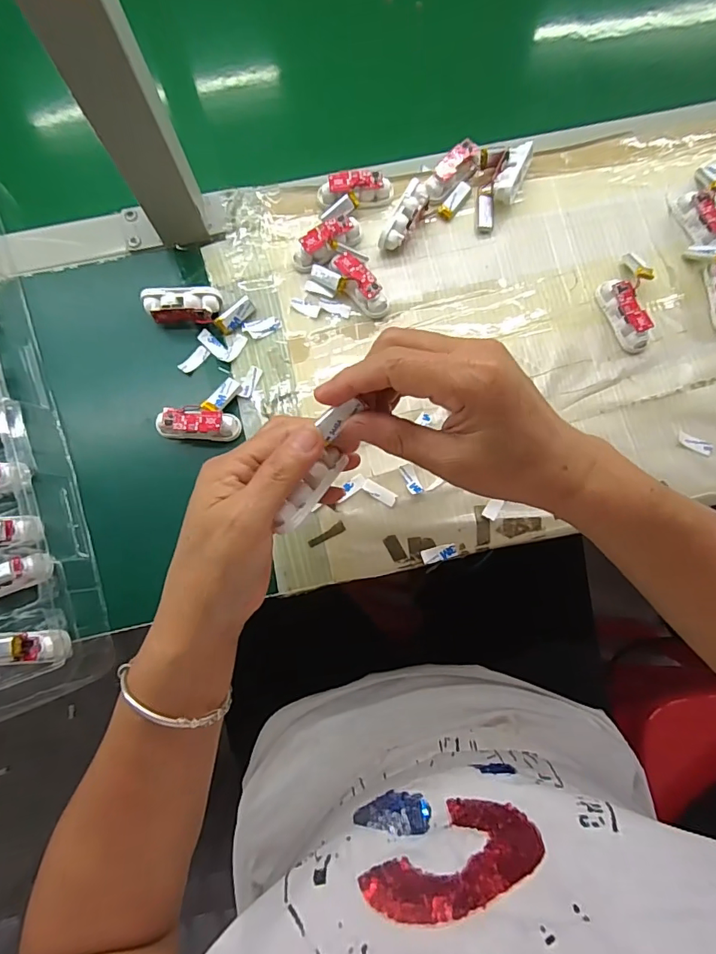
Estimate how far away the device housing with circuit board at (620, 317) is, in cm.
37.8
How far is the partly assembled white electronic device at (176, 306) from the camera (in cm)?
37.9
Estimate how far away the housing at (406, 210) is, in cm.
39.2
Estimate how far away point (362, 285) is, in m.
0.374
